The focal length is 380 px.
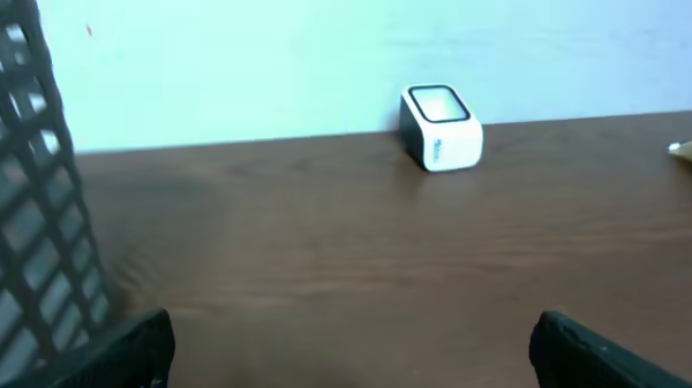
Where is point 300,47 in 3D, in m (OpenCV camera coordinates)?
(-0.065, -0.208, 0.534)

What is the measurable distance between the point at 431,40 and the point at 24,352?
1.876ft

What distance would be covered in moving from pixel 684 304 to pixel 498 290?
6.13 inches

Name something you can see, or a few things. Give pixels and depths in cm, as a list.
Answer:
- scanner (441,128): 48.0 cm

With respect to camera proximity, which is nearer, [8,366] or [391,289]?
[8,366]

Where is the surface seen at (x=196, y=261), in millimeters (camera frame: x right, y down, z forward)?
(-141, 64, 353)

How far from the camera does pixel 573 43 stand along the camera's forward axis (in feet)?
2.024

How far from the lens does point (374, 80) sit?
1.900ft

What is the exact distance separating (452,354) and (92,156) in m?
0.550

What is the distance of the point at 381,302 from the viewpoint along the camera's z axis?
31.3cm

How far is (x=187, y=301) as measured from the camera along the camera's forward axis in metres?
0.312

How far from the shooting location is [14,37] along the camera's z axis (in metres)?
0.166

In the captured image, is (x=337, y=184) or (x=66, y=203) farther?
(x=337, y=184)

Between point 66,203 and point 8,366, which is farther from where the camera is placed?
point 66,203

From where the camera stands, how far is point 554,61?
0.627 m

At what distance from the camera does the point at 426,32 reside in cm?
55.9

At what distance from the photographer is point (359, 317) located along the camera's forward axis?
30.0cm

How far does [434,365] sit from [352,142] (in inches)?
15.29
